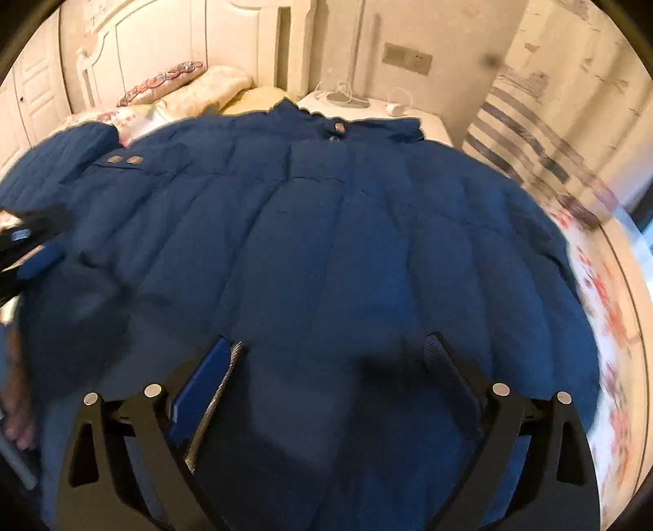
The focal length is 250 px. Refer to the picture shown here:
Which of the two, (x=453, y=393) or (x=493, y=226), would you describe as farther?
(x=493, y=226)

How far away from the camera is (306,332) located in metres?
0.111

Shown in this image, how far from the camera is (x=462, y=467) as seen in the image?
76 millimetres

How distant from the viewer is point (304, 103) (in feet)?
2.338

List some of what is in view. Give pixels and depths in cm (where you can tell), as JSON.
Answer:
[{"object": "blue jacket", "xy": [327, 229], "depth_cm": 14.3}, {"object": "bed", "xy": [612, 327]}]

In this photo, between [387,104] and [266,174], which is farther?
[387,104]

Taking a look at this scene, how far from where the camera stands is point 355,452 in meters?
0.082

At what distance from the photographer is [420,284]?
0.130 metres

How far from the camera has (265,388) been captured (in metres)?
0.096

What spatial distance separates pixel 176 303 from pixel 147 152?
17.5 cm

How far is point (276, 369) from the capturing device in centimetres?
10.1

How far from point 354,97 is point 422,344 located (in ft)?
2.999

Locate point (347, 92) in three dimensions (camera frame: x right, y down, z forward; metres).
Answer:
(0.074, -0.649, 0.751)

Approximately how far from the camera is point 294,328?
0.112 m

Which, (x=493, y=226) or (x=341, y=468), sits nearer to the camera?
(x=341, y=468)

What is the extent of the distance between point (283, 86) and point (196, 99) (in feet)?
1.215

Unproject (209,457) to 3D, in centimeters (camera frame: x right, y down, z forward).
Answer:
(-5.0, 7.9, 7.6)

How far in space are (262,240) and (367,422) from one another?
0.348 feet
